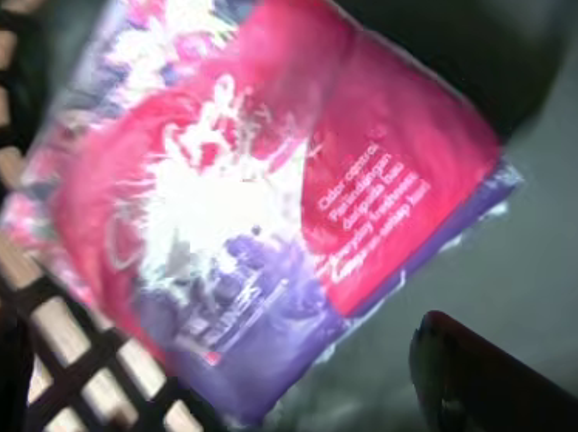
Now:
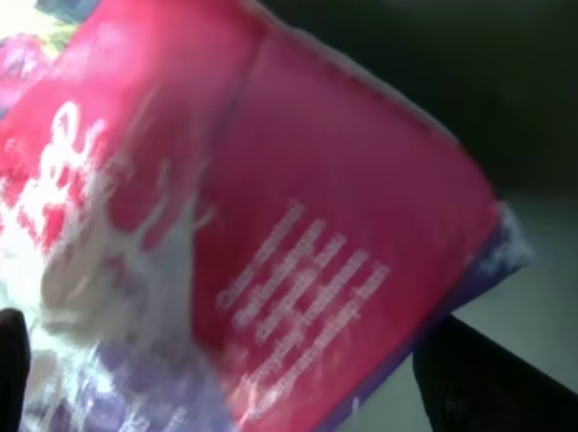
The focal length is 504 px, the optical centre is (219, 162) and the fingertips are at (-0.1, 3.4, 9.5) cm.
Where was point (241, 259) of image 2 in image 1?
[336, 177]
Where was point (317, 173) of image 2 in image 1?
[388, 124]
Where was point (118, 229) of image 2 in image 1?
[255, 158]
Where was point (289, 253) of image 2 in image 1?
[367, 174]
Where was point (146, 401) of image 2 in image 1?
[260, 275]
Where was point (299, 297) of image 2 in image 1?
[371, 202]
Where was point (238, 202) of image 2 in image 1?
[337, 141]
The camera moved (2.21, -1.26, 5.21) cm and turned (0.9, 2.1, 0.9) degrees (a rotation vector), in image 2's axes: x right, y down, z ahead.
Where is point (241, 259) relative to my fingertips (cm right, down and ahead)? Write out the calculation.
In image 1: (336, 177)
Lens distortion: small
Without the rotation = (336, 177) rotated by (-0.9, -2.1, -0.9) degrees = (317, 183)
Parallax in x = 317 - 241 = 76 px
Pixels from centre = 317 - 219 = 98 px
Depth = (focal length · move right - pixels from centre · move ahead) / parallax = (504 · 2.21 - 98 · 5.21) / 76 = (1113.84 - 510.58) / 76 = 603.26 / 76 = 7.9 cm
Right of the camera = (x - centre x) · depth / focal length = (241 - 219) · 7.9 / 504 = 0.3 cm
Down from the camera = (y - centre y) · depth / focal length = (259 - 162) · 7.9 / 504 = 1.5 cm
Offset = (right, down, depth) - fingertips = (0.3, 1.5, 7.9) - (-0.1, 3.4, 9.5) = (0.4, -1.9, -1.6) cm
Between the fingers? no
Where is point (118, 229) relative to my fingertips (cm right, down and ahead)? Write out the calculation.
In image 1: (255, 158)
Lens distortion: small
Without the rotation = (255, 158) rotated by (-0.9, -2.1, -0.9) degrees = (236, 165)
Parallax in x = 236 - 118 = 118 px
Pixels from centre = 236 - 219 = 17 px
Depth = (focal length · move right - pixels from centre · move ahead) / parallax = (504 · 2.21 - 17 · 5.21) / 118 = (1113.84 - 88.57) / 118 = 1025.27 / 118 = 8.7 cm
Right of the camera = (x - centre x) · depth / focal length = (118 - 219) · 8.7 / 504 = -1.7 cm
Down from the camera = (y - centre y) · depth / focal length = (229 - 162) · 8.7 / 504 = 1.2 cm
Offset = (right, down, depth) - fingertips = (-1.7, 1.2, 8.7) - (-0.1, 3.4, 9.5) = (-1.6, -2.2, -0.8) cm
Between the fingers? no
